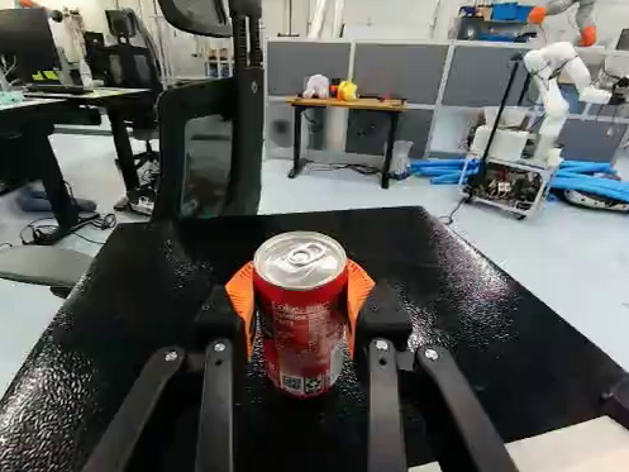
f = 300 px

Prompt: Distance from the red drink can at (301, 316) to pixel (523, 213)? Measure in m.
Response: approx. 2.697 m

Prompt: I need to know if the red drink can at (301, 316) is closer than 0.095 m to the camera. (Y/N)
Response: N

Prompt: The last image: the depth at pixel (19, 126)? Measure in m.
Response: approx. 1.328 m

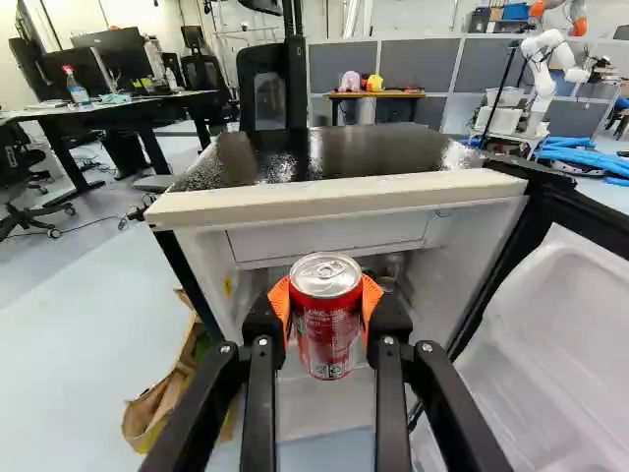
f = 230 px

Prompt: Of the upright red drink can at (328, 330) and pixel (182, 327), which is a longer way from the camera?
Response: pixel (182, 327)

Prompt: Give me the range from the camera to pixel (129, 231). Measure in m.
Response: approx. 1.715 m

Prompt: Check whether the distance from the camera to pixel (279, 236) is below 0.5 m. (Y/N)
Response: Y

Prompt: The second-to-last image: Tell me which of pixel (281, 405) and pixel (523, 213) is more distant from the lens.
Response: pixel (523, 213)

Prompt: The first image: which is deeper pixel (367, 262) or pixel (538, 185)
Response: pixel (538, 185)

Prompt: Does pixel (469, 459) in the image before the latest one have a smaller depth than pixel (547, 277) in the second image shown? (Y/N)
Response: Y

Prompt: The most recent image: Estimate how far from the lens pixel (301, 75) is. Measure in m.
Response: approx. 0.718 m

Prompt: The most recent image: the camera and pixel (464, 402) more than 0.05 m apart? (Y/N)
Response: Y

